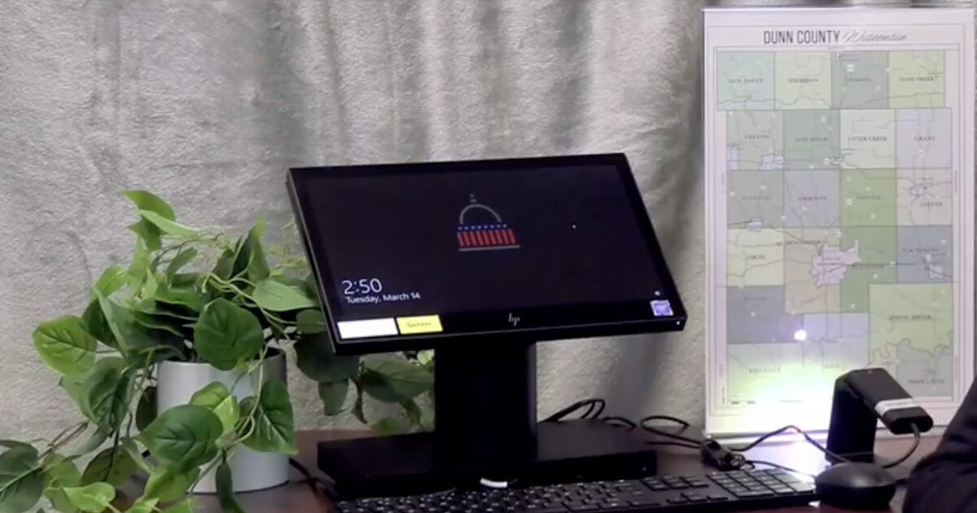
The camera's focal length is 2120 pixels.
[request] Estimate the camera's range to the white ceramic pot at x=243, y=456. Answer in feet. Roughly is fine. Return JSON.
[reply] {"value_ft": 7}
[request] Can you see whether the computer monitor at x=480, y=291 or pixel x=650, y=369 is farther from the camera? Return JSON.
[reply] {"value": "pixel x=650, y=369"}
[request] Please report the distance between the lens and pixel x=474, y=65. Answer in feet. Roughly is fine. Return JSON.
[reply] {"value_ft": 8}
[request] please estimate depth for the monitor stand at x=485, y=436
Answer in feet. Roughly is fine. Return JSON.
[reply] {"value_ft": 7}
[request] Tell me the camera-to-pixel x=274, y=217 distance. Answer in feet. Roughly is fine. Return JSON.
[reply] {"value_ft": 8}
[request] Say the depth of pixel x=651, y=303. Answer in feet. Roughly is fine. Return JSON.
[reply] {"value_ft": 7}
